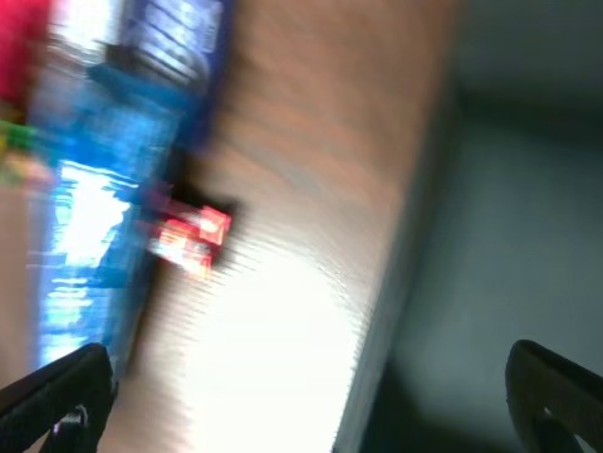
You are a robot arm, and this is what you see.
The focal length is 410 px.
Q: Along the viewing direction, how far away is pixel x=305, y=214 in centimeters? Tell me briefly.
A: Depth: 20.8 centimetres.
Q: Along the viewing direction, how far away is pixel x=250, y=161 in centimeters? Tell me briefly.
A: Depth: 21.2 centimetres.
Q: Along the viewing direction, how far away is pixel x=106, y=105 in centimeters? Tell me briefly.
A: Depth: 16.7 centimetres.
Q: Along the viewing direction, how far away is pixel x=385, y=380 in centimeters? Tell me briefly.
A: Depth: 20.9 centimetres.
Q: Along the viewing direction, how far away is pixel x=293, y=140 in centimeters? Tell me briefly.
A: Depth: 20.5 centimetres.
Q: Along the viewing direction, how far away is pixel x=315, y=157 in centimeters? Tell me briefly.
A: Depth: 20.3 centimetres.
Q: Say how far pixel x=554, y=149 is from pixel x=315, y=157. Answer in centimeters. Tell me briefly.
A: Approximately 10.7 centimetres.
